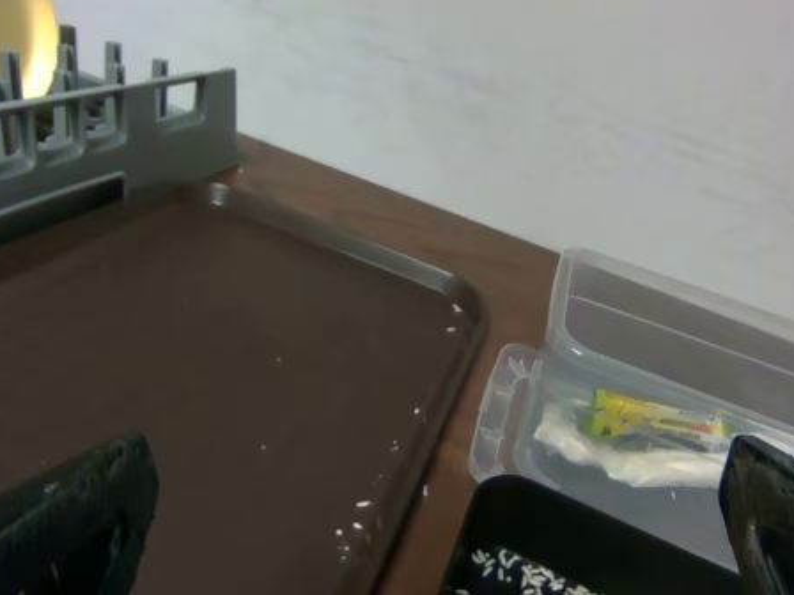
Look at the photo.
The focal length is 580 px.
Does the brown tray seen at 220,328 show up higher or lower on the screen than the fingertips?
higher

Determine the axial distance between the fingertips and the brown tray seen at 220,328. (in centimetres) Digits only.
25.0

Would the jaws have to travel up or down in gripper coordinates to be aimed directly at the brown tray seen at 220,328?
down

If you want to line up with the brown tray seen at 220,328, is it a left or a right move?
left

